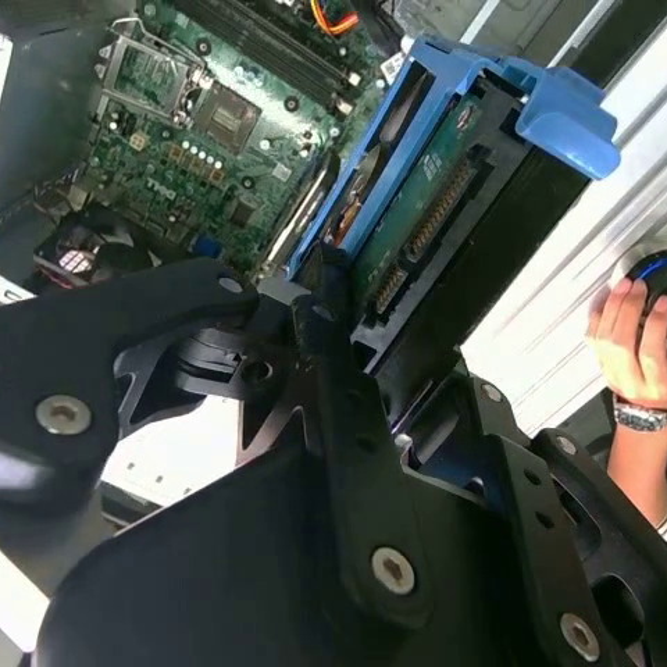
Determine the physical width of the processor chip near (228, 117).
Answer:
4.2 centimetres
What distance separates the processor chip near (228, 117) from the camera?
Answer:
42.9 centimetres
